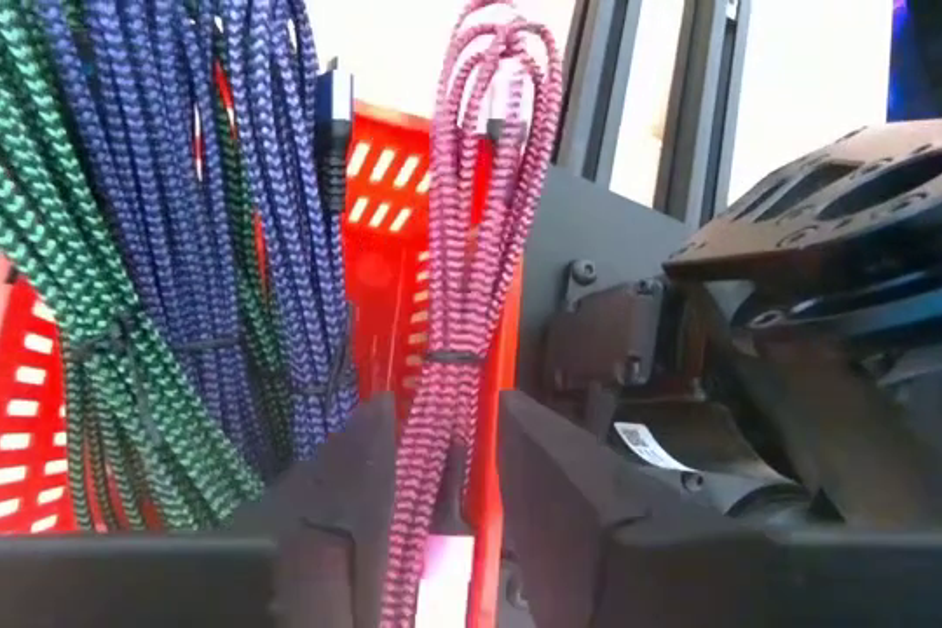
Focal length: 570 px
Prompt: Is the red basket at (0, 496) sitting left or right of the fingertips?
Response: left

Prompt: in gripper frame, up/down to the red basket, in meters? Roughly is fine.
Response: down by 0.02

